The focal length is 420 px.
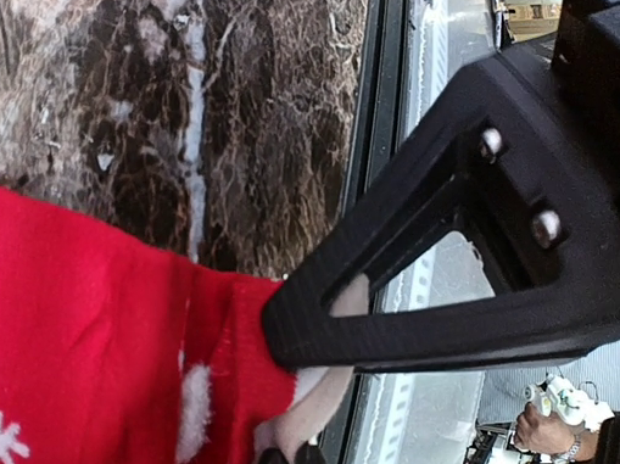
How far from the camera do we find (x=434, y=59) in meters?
0.26

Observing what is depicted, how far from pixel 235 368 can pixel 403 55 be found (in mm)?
201

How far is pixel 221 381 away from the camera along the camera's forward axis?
88 mm

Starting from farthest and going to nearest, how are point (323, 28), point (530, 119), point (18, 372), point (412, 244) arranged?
point (323, 28)
point (412, 244)
point (530, 119)
point (18, 372)

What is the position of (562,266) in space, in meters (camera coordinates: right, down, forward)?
(0.047, 0.006, 0.068)

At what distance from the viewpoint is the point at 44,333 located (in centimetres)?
6.1

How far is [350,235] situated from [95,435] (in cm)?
6.8

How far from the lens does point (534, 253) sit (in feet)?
0.28

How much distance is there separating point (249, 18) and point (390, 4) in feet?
0.42

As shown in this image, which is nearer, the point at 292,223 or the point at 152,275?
the point at 152,275

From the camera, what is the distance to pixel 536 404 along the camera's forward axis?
67.9 centimetres

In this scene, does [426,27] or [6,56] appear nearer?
[6,56]

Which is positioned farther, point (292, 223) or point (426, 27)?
point (426, 27)

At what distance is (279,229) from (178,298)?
1.95 inches

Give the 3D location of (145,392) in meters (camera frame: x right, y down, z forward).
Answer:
(-0.033, 0.033, 0.076)

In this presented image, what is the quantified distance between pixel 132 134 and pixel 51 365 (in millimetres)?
50

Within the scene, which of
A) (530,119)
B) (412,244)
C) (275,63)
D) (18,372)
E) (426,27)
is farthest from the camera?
(426,27)

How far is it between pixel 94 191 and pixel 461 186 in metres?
0.08

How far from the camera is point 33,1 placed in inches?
2.32

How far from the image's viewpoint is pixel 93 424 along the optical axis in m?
0.07

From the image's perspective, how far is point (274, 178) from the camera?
12.6 cm

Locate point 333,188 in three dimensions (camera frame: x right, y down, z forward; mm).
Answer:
(9, -16, 156)

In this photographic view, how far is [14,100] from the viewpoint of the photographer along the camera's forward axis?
0.195ft
